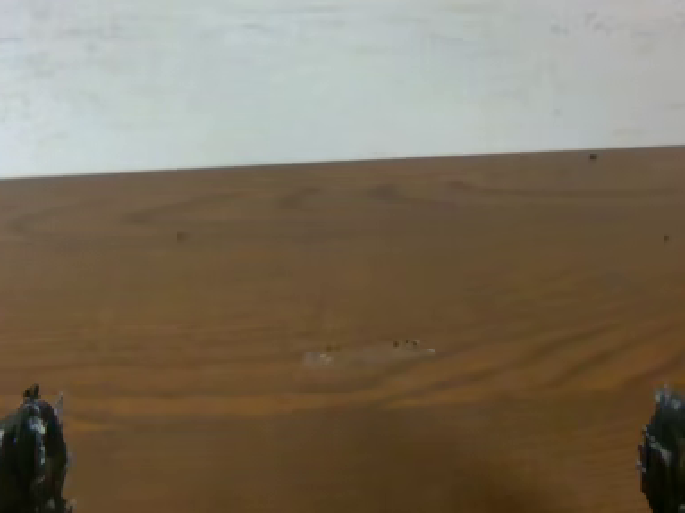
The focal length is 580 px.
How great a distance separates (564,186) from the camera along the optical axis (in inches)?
22.19

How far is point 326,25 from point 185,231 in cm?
23.8

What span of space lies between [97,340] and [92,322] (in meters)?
0.02

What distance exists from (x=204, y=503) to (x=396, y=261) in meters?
0.23

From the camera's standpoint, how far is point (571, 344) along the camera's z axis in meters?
0.37

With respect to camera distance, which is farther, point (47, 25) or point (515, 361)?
point (47, 25)

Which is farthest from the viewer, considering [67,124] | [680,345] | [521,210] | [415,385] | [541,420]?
[67,124]

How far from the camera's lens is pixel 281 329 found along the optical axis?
385mm

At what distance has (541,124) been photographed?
62.2cm

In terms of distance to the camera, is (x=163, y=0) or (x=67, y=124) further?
(x=67, y=124)

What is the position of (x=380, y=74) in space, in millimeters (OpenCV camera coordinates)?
(38, -184, 579)

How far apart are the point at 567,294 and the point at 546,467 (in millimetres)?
157

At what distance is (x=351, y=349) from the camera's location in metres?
0.37

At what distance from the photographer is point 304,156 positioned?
615 mm

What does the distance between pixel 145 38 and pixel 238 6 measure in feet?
0.30

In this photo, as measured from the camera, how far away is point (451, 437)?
1.010 feet

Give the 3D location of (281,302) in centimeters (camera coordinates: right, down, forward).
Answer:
(-4.3, 3.2, 41.0)

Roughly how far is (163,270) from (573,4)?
46.1cm

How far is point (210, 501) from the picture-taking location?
0.28 metres

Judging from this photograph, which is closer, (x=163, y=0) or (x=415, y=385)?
(x=415, y=385)

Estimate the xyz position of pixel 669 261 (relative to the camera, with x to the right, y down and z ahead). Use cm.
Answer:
(25.4, 0.4, 44.8)

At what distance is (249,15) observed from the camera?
1.766ft

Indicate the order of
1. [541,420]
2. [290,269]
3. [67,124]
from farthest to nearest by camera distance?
1. [67,124]
2. [290,269]
3. [541,420]
